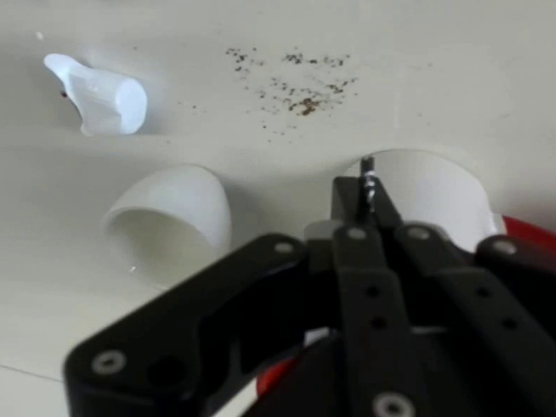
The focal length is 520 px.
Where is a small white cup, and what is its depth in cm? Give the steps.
Pixel: (155, 237)
Opposite edges: (115, 257), (224, 193)
Apparent span = sqrt((224 - 115)^2 + (257 - 193)^2) = 126 px
Actual span ≈ 6.4 cm
Depth = focal length * actual span / apparent span = 520 * 6.4 / 126 = 26.4 cm
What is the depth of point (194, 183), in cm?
25.9
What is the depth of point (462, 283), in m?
0.100
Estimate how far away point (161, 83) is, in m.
0.249
